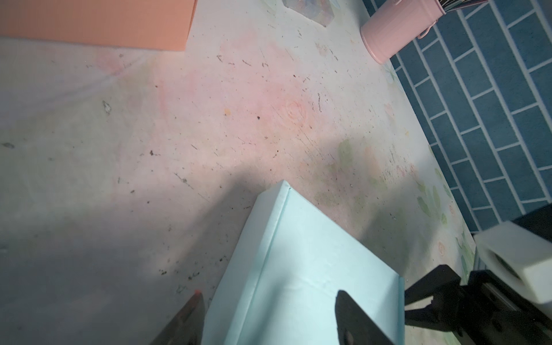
the orange box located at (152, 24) left or right of hand ... Left
Hand cam up/down from the gripper axis for the orange box ... Up
viewer distance to the orange box ... 13.7 centimeters
